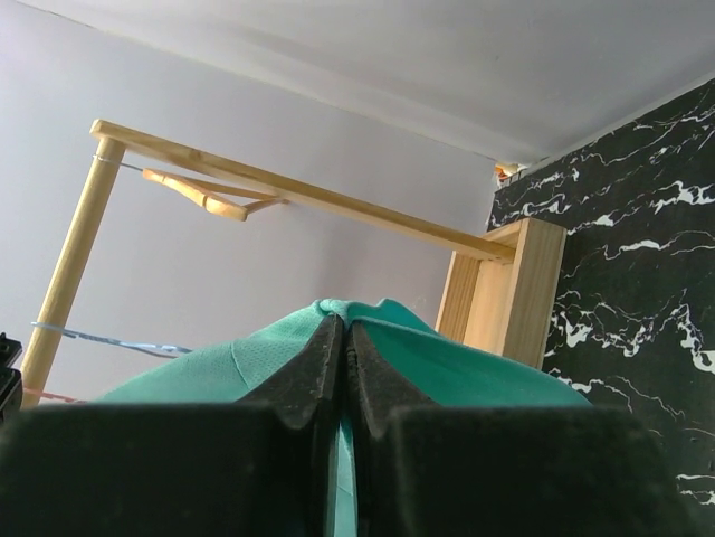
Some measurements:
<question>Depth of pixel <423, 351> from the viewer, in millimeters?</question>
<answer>159</answer>
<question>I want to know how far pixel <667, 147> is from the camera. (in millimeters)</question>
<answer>405</answer>
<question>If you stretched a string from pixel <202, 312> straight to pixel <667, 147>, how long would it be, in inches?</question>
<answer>25.9</answer>
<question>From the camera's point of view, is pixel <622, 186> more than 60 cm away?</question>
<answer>No</answer>
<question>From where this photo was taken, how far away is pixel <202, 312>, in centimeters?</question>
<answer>72.9</answer>
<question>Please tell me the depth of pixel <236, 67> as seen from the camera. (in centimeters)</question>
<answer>70.2</answer>
